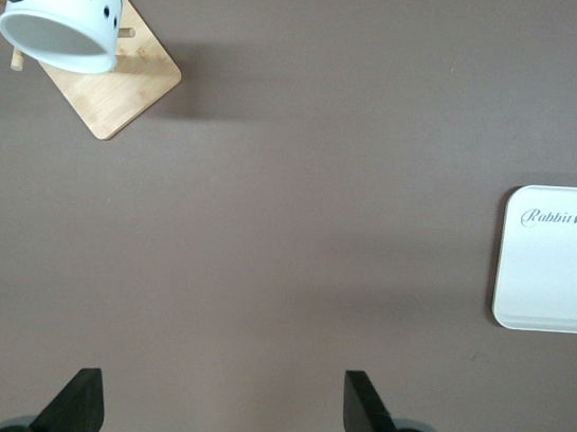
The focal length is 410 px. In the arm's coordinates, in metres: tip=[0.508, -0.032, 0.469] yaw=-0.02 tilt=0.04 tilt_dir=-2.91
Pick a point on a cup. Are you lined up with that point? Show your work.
Cup: pixel (62, 21)
Where the gripper would land: (255, 247)
Error right in the image ≈ -0.141 m
Error up in the image ≈ 0.219 m
Image right, in the arm's axes = (cos(yaw), sin(yaw)) = (cos(-0.02), sin(-0.02)) = (1.000, -0.020)
Image up, in the arm's axes = (-sin(yaw), cos(yaw)) = (0.020, 1.000)
Move = error right · image right + error up · image up = -0.141 · (1.000, -0.020) + 0.219 · (0.020, 1.000) = (-0.137, 0.222) m
Goal = tip + move = (0.508, -0.032) + (-0.137, 0.222) = (0.371, 0.190) m
Distance to move = √((-0.137)² + 0.222²) = 0.261 m
Lined up (within 0.02 m)? 0.261 ≥ 0.02, so no
